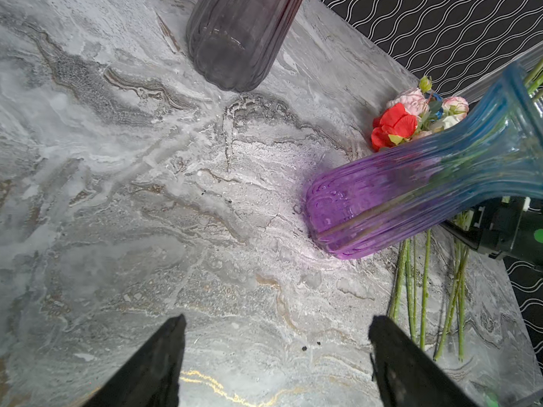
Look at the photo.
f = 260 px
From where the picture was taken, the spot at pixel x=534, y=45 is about 0.65 meters away.
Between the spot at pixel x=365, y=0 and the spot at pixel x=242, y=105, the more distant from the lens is the spot at pixel x=365, y=0.
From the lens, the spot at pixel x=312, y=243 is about 0.31 meters away.
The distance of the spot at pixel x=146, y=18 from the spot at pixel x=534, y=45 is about 0.96 meters.
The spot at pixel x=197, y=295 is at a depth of 0.23 meters.
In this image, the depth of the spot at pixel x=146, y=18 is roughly 0.29 meters.
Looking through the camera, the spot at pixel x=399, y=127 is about 0.41 meters away.
